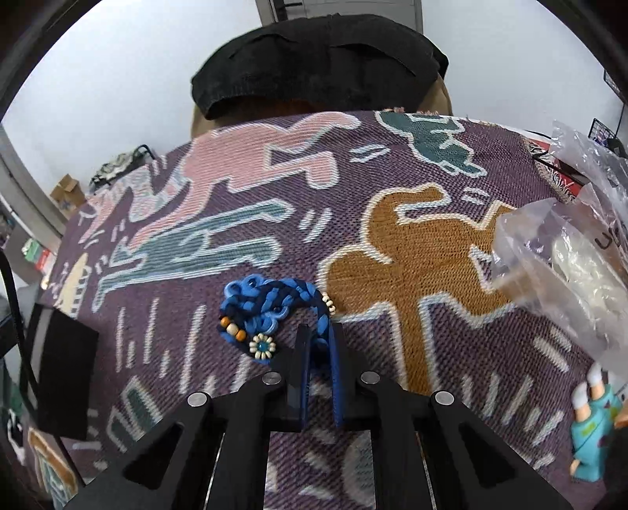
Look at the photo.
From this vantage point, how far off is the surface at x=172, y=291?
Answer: Approx. 16.5 centimetres
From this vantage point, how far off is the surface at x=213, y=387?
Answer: Approx. 12.3 centimetres
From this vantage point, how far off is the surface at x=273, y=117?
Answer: Approx. 38.4 centimetres
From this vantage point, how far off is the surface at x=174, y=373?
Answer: Approx. 13.0 centimetres
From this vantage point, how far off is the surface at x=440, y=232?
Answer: Approx. 15.3 centimetres
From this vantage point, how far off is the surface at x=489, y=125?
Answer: Approx. 21.2 centimetres
